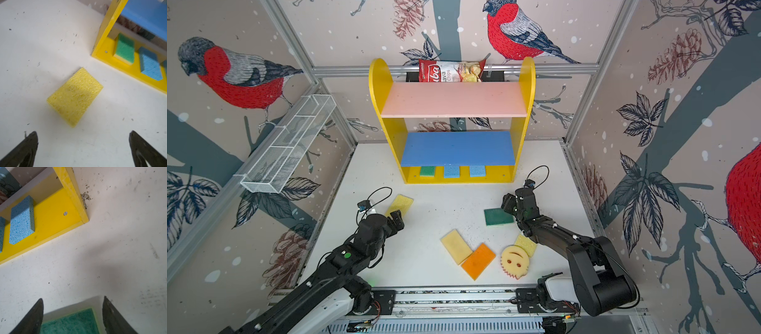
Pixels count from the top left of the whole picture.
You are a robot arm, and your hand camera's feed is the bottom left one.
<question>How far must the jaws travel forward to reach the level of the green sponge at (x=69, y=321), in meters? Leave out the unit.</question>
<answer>0.019</answer>
